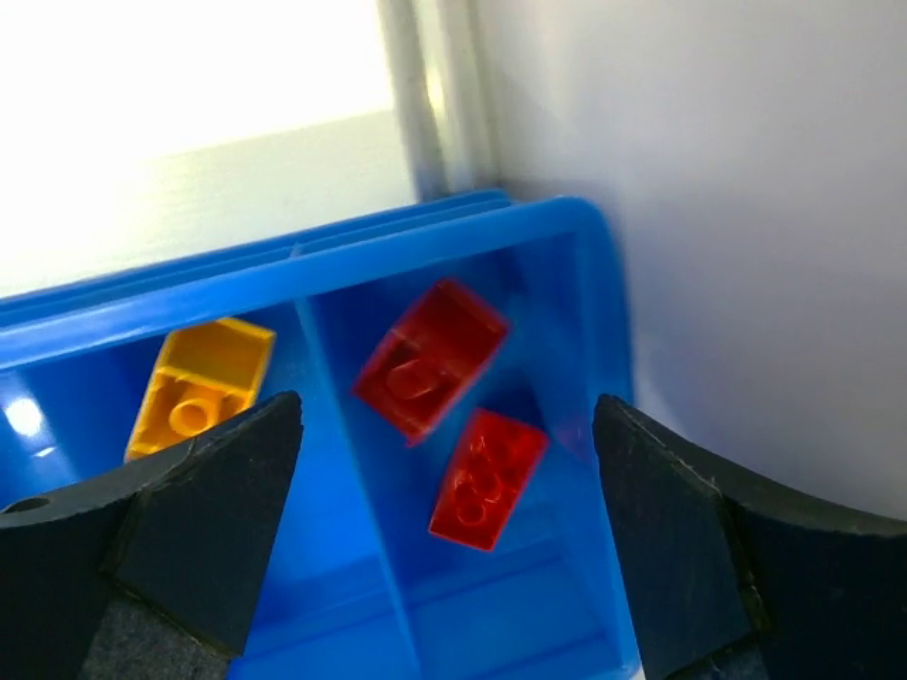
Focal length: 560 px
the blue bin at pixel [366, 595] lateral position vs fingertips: left 44 mm
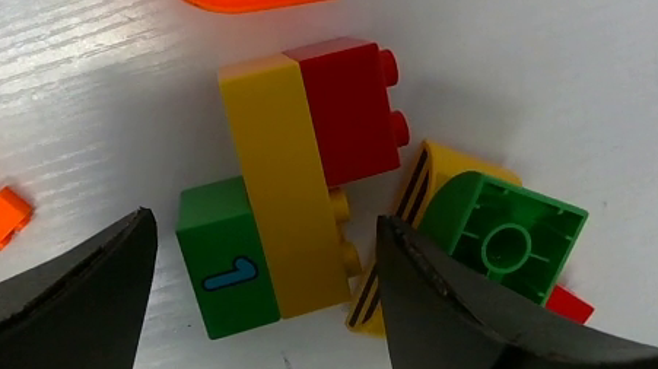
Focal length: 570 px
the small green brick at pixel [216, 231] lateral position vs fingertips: left 11 mm
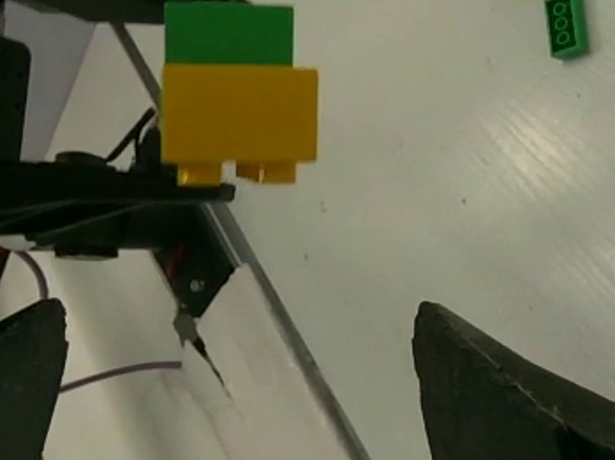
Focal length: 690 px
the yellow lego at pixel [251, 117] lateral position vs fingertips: right 3 mm
